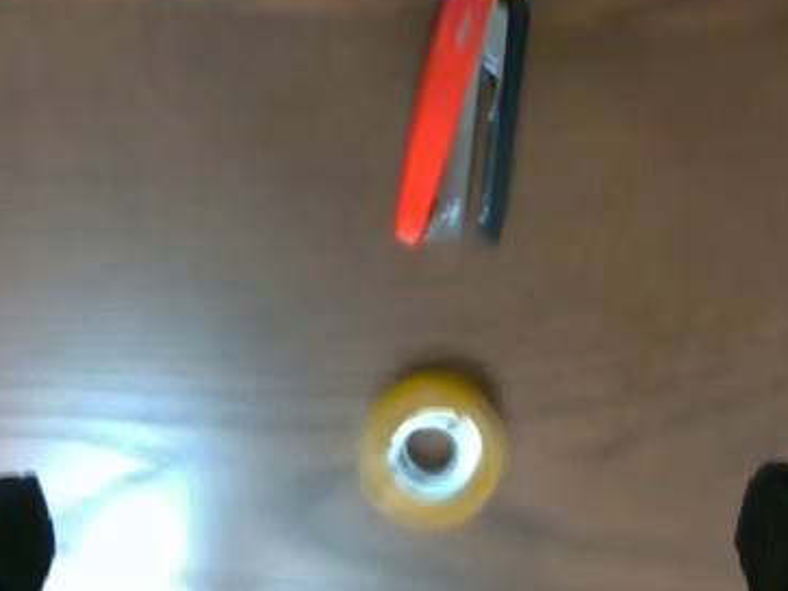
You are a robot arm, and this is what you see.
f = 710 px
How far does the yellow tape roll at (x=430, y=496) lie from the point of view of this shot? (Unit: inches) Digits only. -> 11.0
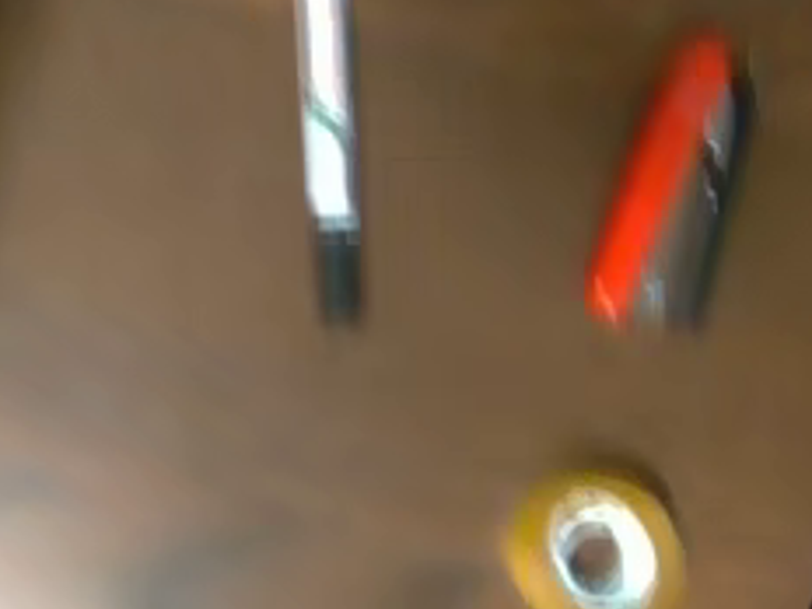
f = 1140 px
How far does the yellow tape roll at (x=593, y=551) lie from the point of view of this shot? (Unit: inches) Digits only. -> 15.6
